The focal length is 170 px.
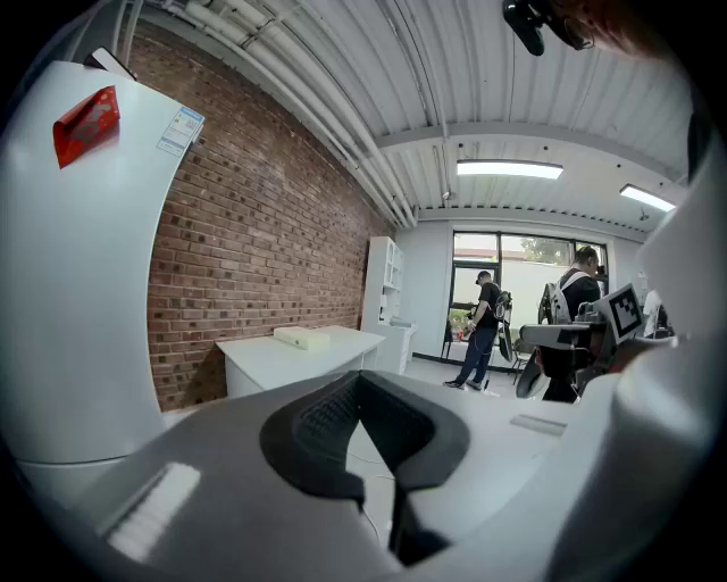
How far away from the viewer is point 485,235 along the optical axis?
123.36 inches

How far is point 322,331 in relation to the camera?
1561 millimetres

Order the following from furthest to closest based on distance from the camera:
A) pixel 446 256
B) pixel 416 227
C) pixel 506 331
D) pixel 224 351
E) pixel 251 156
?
pixel 416 227 > pixel 446 256 > pixel 506 331 > pixel 251 156 > pixel 224 351

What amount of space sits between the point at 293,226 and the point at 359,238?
1108 mm

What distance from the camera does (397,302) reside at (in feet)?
9.981

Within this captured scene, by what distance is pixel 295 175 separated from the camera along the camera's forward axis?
1.216m

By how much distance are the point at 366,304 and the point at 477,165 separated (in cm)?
216.5

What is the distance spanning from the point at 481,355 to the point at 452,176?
8.202ft

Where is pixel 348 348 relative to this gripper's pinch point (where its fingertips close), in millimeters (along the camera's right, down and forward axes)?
(-88, 376, 1059)

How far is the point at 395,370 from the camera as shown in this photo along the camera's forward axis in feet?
6.799

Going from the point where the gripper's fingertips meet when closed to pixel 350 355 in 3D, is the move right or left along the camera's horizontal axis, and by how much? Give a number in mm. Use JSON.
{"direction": "left", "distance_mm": 66}

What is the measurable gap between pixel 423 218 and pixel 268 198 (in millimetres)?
3114

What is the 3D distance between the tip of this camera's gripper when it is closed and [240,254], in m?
1.143

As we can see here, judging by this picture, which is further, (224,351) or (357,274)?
(357,274)

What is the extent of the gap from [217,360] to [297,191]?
4.458 feet

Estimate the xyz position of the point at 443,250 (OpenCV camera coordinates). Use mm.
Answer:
(1712, -758, 3243)

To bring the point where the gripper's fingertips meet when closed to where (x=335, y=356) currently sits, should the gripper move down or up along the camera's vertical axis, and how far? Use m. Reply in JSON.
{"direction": "down", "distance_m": 0.364}

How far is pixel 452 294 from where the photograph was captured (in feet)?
11.115

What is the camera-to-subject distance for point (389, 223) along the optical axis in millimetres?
3245

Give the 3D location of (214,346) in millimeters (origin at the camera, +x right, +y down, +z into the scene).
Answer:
(-861, 347, 807)

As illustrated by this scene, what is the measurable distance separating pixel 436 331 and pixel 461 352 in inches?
26.31

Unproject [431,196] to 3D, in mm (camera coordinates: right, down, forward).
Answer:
(1335, -1714, 2839)

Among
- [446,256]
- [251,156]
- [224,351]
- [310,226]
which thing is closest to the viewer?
[224,351]

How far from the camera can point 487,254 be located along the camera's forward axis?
3100 mm

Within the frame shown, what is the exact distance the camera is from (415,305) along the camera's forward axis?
336.9cm

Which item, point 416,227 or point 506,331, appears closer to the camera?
point 506,331

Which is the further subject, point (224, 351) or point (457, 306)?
point (457, 306)
